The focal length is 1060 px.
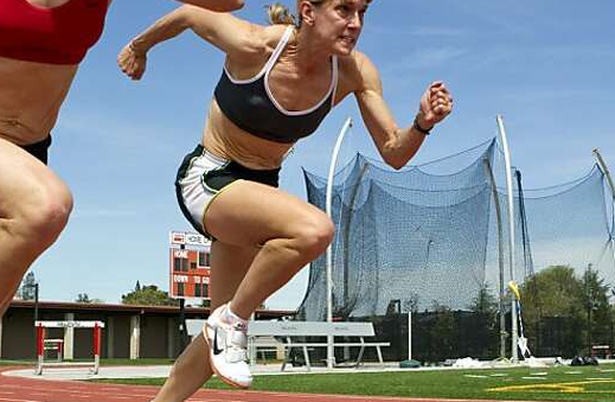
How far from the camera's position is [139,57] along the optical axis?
5182 millimetres

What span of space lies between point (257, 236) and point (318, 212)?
1.11 feet

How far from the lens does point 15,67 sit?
3.37 metres

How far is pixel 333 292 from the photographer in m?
32.9

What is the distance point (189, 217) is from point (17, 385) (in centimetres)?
1250

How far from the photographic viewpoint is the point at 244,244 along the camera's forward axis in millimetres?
4796

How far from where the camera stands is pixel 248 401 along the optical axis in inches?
437

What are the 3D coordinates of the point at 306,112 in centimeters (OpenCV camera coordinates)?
(0, -40, 475)

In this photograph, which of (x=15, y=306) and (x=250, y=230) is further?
(x=15, y=306)

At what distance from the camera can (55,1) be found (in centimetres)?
334

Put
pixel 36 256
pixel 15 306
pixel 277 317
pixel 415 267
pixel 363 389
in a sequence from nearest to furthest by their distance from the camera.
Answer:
1. pixel 36 256
2. pixel 363 389
3. pixel 415 267
4. pixel 15 306
5. pixel 277 317

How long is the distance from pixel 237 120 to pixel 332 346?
22.7m

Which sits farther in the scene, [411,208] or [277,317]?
[277,317]

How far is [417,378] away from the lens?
16684 millimetres

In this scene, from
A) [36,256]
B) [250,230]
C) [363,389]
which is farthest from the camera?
[363,389]

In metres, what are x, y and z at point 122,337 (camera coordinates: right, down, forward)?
(-8.85, 6.53, 51.24)

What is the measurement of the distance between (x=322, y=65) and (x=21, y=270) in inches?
76.0

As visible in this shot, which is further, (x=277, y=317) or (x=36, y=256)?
(x=277, y=317)

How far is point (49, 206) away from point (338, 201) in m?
28.9

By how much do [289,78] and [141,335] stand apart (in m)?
49.1

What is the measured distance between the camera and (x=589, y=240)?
32.7 m

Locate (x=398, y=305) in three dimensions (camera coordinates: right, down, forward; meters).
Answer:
(2.68, 3.06, 31.10)

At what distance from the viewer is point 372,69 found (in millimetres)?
5023
